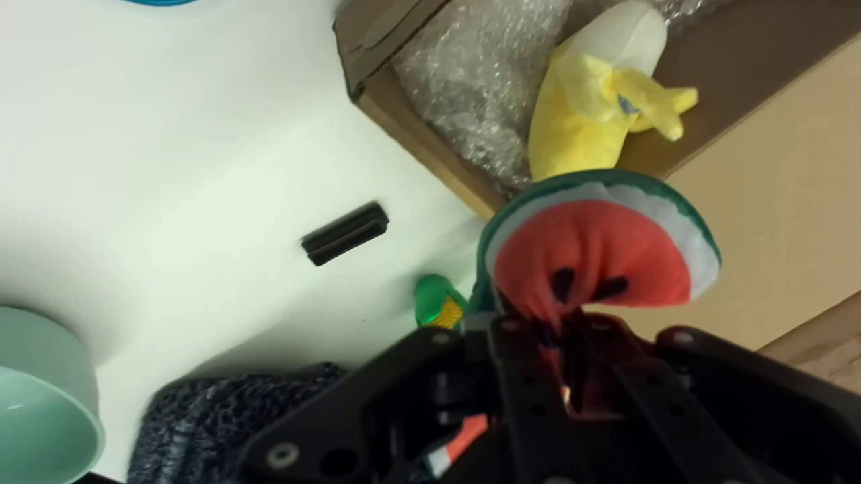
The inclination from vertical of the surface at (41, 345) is 22 deg.
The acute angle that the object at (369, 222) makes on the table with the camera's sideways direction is 24 deg.
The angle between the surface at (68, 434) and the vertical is 27 deg.
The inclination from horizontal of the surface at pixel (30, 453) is 70 deg.
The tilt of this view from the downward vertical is 40 deg.
